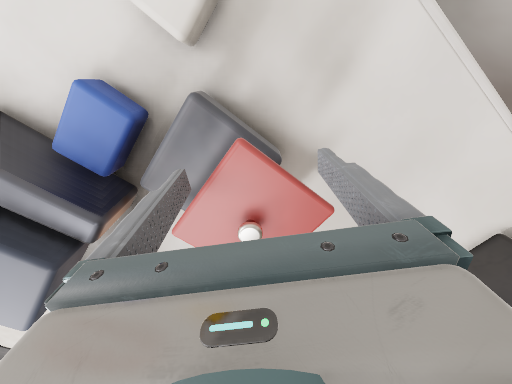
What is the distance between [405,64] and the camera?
261 millimetres

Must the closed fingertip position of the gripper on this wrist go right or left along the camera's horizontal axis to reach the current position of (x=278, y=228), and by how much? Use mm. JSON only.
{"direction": "right", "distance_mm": 31}

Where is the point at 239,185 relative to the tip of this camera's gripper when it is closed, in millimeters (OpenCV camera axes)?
(-14, 14, 19)

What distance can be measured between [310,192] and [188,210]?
0.140 meters

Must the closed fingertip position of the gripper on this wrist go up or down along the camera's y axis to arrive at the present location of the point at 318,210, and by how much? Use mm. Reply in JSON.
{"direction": "down", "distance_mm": 43}

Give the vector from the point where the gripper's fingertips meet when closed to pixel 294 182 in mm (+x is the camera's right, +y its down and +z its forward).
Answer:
(45, 11, 18)

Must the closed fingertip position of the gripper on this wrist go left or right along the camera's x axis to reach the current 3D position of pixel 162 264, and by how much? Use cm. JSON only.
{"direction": "left", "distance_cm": 3.0}

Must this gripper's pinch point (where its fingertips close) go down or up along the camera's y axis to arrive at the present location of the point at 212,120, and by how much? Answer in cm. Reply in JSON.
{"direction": "up", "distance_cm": 6.2}

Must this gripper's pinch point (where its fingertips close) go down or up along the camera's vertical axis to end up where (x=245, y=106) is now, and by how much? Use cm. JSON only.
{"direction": "up", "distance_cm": 9.3}

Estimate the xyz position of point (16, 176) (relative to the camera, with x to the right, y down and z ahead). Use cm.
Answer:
(-25.8, -1.7, 22.6)

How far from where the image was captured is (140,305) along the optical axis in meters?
0.061

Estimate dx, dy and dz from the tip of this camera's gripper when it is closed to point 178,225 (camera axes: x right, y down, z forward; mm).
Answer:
(-89, 62, 44)

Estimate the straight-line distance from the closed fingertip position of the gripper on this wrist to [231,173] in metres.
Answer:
0.025

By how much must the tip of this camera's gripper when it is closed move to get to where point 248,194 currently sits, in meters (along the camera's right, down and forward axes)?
(-0.004, 0.024, 0.024)

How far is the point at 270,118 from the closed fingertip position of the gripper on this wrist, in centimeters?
11.6

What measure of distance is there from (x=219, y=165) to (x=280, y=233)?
110mm

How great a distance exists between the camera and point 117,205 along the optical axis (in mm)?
281

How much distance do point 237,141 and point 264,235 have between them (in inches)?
4.63

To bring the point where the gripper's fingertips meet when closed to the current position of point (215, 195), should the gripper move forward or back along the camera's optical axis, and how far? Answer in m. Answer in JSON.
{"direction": "forward", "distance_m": 0.024}

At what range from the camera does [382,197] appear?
11.1 centimetres
